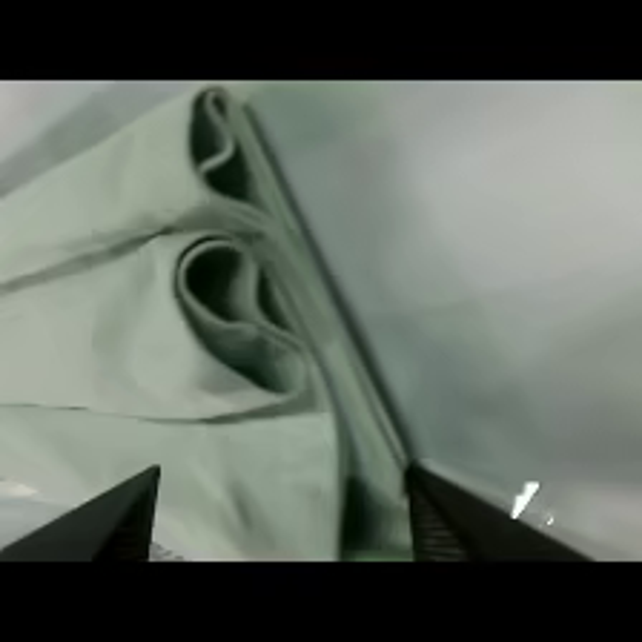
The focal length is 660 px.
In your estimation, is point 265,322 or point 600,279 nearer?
point 600,279

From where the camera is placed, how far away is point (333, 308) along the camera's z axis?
6.71 inches

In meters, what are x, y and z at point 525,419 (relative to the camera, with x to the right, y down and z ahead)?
(0.057, 0.015, 0.151)

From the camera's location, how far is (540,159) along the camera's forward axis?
11.9cm

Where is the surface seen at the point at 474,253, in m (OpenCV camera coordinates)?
(0.041, -0.021, 0.137)

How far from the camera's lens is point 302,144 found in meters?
0.15

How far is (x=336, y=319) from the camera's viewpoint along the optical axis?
171 millimetres

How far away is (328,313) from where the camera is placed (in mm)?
171

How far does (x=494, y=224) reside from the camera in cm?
13.2

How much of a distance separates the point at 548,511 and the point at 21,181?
202mm

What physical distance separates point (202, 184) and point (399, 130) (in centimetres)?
5.5

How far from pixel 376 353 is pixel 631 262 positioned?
66 millimetres

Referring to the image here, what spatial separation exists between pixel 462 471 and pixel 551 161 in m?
0.08

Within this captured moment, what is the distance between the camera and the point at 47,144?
8.49 inches

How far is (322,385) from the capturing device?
0.585ft

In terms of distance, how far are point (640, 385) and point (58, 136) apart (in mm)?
179

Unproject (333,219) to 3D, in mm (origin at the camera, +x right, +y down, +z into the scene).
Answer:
(13, -33, 157)

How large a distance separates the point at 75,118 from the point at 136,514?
0.12 metres

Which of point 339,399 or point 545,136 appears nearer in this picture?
point 545,136

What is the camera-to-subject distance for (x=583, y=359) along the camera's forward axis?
0.442 feet
